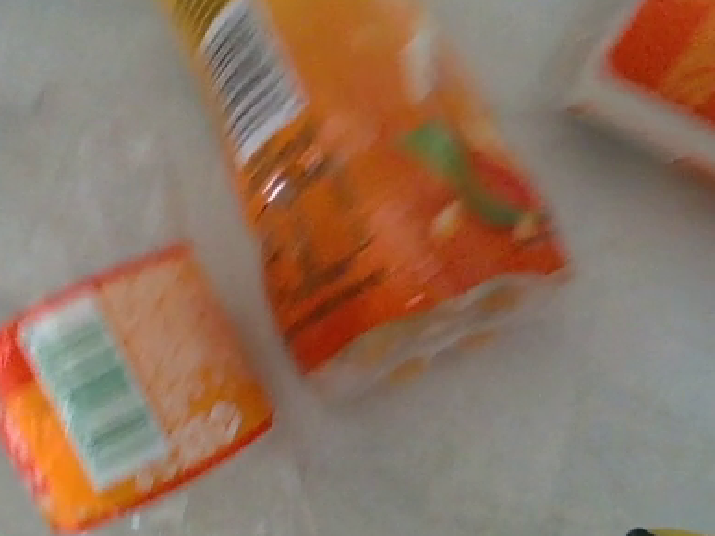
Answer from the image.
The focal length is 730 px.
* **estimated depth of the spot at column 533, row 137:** 20.6cm
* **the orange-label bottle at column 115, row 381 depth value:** 12.5cm
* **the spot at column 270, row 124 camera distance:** 14.6cm
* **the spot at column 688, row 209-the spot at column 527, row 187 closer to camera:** the spot at column 527, row 187
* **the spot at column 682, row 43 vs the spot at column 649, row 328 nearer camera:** the spot at column 682, row 43
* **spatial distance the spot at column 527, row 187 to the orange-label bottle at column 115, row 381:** 8.9cm
